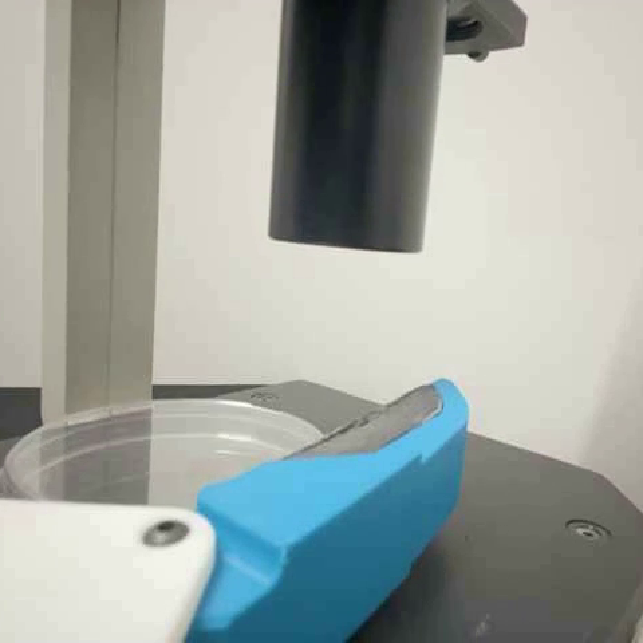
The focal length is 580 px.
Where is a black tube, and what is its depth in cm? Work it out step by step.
Location: (359, 67)
Edge pixels: (276, 115), (434, 126)
Size in pixels = sqrt((434 - 276)^2 + (126 - 115)^2) = 158 px
Physical size: about 4.3 cm
Distance from the camera = focal length * physical size / size in pixels = 580 * 4.3 / 158 = 15.8 cm
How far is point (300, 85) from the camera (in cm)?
15.3
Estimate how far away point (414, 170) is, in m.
0.157
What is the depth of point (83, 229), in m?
0.256
